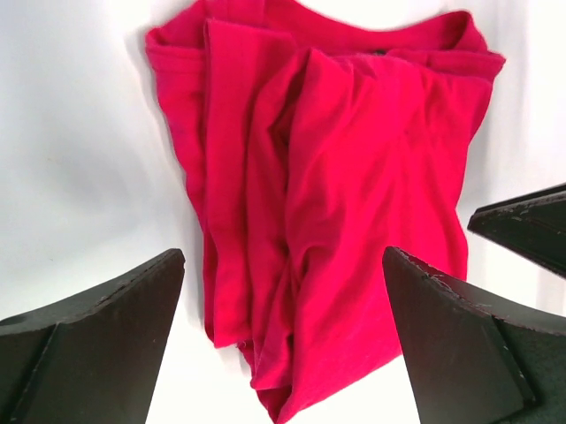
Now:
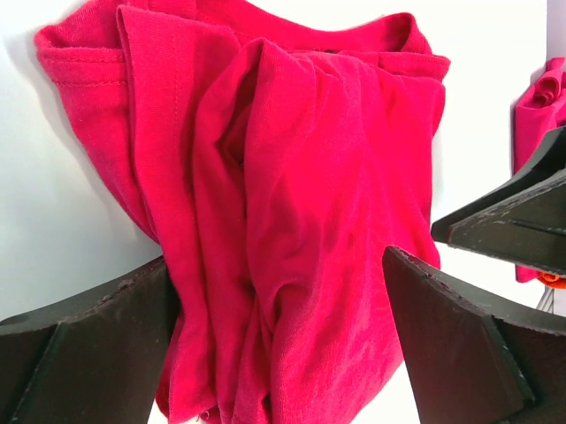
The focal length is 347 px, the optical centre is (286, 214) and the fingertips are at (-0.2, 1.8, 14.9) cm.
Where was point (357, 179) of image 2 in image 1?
[388, 167]
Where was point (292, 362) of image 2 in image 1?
[314, 310]
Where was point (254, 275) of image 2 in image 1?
[288, 235]
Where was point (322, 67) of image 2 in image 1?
[362, 69]
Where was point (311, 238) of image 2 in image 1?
[340, 212]
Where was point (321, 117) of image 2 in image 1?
[356, 111]
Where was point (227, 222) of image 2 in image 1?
[271, 192]
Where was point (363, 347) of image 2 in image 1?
[381, 312]
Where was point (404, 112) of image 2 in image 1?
[445, 109]
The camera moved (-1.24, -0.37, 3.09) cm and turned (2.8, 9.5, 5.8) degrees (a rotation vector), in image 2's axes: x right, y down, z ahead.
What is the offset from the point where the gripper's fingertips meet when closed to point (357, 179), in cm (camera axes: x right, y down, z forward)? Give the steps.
Same point in image 1: (388, 167)
Lens distortion: small
Corrected for the turn = (388, 167) rotated by (-2.8, -9.5, -5.8) degrees = (323, 179)
Disparity in x = 323 − 357 = -34 px
Pixels from centre = 323 − 286 = 37 px
Depth = (focal length × move right − pixels from centre × move ahead) ÷ disparity = (347 × (-1.24) − 37 × 3.09) ÷ (-34) = (-430.28 − 114.33) ÷ (-34) = -544.61 ÷ (-34) = 16.0 cm
Right of the camera = (x − centre x) × depth ÷ focal length = (357 − 286) × 16.0 ÷ 347 = 3.3 cm
Down from the camera = (y − centre y) × depth ÷ focal length = (179 − 214) × 16.0 ÷ 347 = -1.6 cm
Offset = (right, down, depth) − fingertips = (3.3, -1.6, 16.0) − (-0.2, 1.8, 14.9) = (3.5, -3.4, 1.1) cm
Would closing now pinch that exact spot? no
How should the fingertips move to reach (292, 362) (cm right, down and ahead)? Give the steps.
Same point in image 1: (314, 310)
Lens distortion: small
Corrected for the turn = (314, 310) rotated by (-2.8, -9.5, -5.8) degrees = (267, 328)
Disparity in y = 328 − 362 = -34 px
Pixels from centre = 328 − 214 = 114 px
Depth = (focal length × move down − pixels from centre × move ahead) ÷ disparity = (347 × (-0.37) − 114 × 3.09) ÷ (-34) = (-128.39 − 352.26) ÷ (-34) = -480.65 ÷ (-34) = 14.1 cm
Right of the camera = (x − centre x) × depth ÷ focal length = (292 − 286) × 14.1 ÷ 347 = 0.2 cm
Down from the camera = (y − centre y) × depth ÷ focal length = (362 − 214) × 14.1 ÷ 347 = 6.0 cm
Offset = (right, down, depth) − fingertips = (0.2, 6.0, 14.1) − (-0.2, 1.8, 14.9) = (0.4, 4.2, -0.8) cm
Would closing now pinch that exact spot? no
